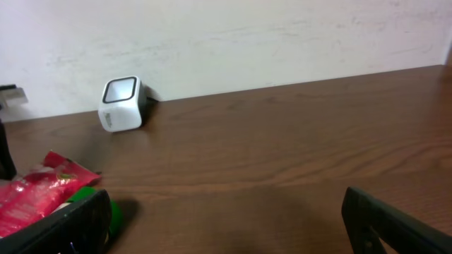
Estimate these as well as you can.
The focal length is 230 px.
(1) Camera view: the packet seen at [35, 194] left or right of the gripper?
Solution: left
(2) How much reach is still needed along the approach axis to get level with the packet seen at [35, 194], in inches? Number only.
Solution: 6.6
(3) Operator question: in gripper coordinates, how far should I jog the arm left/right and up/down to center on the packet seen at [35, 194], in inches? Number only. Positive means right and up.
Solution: (-10.1, -5.6)
